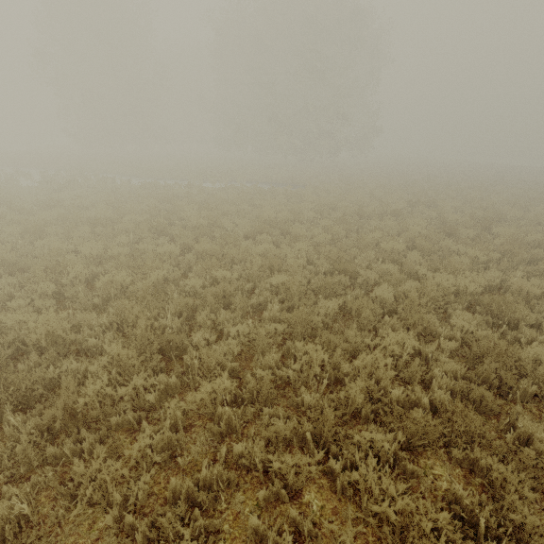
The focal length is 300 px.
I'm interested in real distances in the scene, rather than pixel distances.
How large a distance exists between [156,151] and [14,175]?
29078 millimetres

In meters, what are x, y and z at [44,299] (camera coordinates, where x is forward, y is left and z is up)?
(6.02, 4.40, -0.55)

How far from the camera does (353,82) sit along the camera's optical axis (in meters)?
31.6

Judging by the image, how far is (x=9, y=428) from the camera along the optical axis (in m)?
3.81

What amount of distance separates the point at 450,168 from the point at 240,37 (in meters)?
27.9

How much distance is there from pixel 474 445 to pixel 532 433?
75 cm

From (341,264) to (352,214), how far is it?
6.37 meters

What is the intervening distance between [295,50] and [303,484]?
3247cm

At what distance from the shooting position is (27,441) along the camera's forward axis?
3.31 meters

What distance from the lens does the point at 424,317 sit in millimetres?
5641

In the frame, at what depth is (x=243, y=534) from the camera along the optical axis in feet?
9.31

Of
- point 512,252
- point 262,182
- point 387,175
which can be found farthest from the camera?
point 387,175

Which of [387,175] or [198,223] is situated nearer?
[198,223]

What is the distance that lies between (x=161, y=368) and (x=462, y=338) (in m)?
5.30

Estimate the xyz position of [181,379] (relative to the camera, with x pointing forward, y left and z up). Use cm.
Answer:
(458, 135, -163)

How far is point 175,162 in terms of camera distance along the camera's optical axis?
33.7 meters

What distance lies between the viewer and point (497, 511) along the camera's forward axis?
2.90m

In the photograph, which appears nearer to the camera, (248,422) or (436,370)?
(248,422)

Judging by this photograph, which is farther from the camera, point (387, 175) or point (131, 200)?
point (387, 175)

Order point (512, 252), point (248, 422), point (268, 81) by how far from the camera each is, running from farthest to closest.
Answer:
1. point (268, 81)
2. point (512, 252)
3. point (248, 422)
